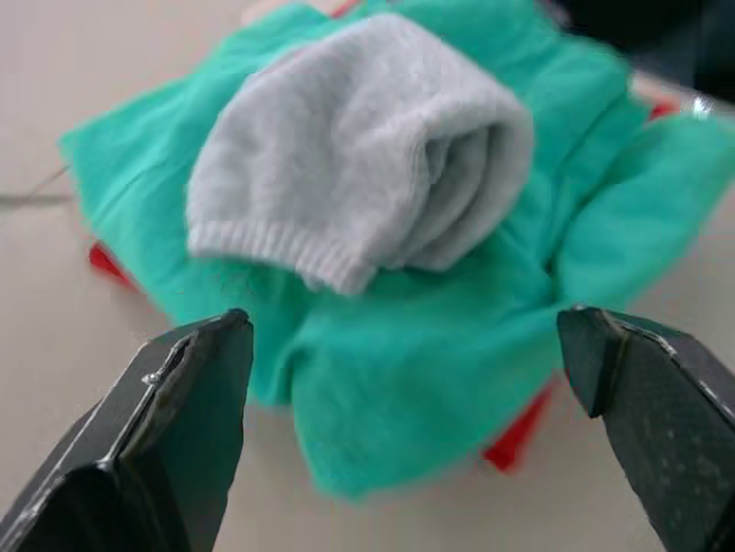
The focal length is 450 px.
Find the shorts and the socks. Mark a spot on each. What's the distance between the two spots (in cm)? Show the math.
Shorts: pixel (391, 345), depth ≈ 12.7 cm
Socks: pixel (368, 171), depth ≈ 13.4 cm
Gap in the image plane ≈ 5.1 cm
Depth gap = 13.4 − 12.7 = 0.7 cm
Straight-line distance = √(gap in the image plane² + depth gap²) = √(5.1² + 0.7²) = 5.1 cm
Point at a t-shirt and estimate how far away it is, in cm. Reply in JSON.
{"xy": [391, 397], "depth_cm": 12.5}
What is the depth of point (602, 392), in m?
0.085
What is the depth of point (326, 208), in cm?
14.1
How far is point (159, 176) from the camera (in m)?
0.196
